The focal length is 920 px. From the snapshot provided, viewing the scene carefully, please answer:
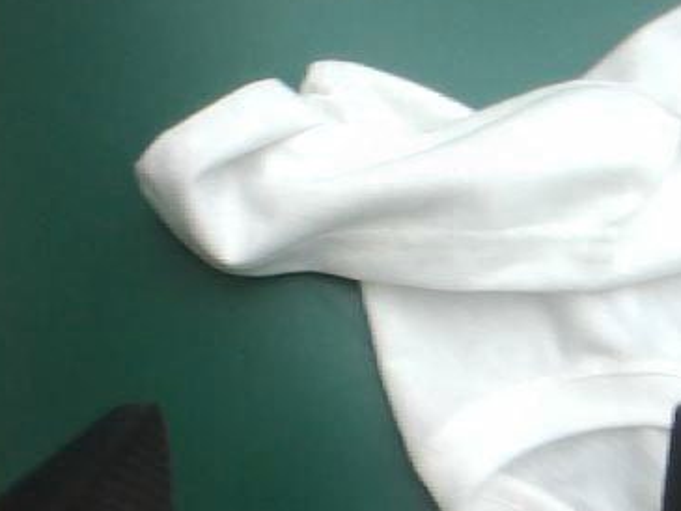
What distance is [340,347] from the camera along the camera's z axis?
1.104ft

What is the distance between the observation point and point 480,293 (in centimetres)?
33.7

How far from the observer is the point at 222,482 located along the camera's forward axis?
1.085 ft

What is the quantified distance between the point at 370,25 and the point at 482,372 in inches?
5.48

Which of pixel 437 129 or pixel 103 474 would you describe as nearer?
pixel 103 474

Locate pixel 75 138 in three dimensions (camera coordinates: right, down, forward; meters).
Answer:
(-0.097, -0.043, 0.350)

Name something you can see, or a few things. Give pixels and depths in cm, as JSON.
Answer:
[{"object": "crumpled sleeve", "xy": [387, 181], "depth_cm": 31.6}, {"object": "collar", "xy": [573, 422], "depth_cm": 32.7}]

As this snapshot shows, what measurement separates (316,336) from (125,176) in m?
0.09

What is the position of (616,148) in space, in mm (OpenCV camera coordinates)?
(98, -38, 320)

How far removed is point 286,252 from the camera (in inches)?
13.04

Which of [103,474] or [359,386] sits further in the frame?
[359,386]

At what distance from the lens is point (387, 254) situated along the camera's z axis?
338 mm

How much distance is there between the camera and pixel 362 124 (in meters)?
0.34

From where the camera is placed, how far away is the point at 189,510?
32.9cm

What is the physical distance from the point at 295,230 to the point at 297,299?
33 mm

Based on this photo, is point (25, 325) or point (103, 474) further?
point (25, 325)

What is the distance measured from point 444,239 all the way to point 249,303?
0.07 m

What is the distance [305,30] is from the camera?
35.4 cm
